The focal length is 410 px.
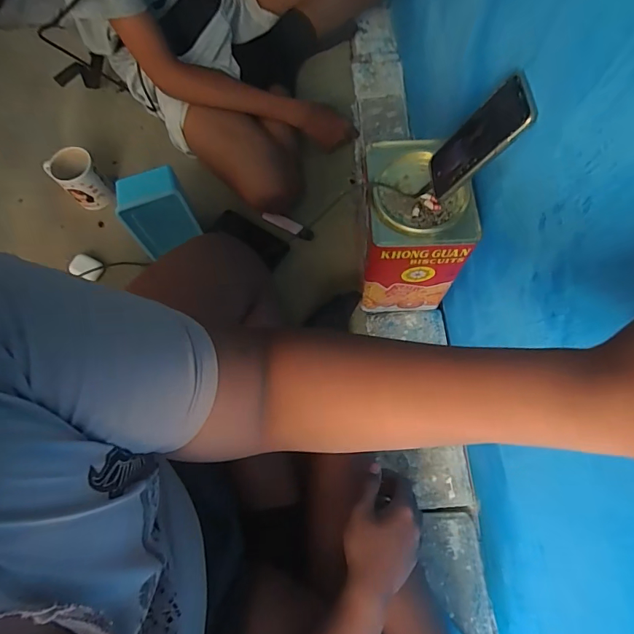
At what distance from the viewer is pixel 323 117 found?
32.10 inches

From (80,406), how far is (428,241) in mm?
444

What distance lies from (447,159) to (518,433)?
1.253ft

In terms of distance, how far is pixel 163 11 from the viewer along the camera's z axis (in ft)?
2.52

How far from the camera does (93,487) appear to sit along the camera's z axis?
22.2 cm

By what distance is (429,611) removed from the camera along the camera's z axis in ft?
1.55

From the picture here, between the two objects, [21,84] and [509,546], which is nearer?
[509,546]

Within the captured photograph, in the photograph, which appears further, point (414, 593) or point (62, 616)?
point (414, 593)

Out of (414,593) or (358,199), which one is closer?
(414,593)

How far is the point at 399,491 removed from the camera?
1.682 feet

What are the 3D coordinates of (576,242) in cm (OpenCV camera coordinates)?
(23.0, -6.6, 36.8)

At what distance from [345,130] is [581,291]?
0.62m

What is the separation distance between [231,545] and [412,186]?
1.676ft

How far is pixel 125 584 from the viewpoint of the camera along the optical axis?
24.0 centimetres

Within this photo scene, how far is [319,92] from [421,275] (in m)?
0.62

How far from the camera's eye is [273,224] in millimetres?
827

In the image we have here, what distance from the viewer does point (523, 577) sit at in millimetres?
488

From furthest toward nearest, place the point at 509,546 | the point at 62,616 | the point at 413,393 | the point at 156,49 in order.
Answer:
1. the point at 156,49
2. the point at 509,546
3. the point at 413,393
4. the point at 62,616

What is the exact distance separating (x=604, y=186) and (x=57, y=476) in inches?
16.42

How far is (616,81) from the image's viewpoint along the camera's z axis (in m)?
0.31

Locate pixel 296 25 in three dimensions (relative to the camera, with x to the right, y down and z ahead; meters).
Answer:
(-0.043, -0.620, 0.882)

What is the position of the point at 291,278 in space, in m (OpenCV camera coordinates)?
(-0.050, -0.075, 0.809)

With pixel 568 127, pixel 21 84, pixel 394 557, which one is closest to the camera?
pixel 568 127
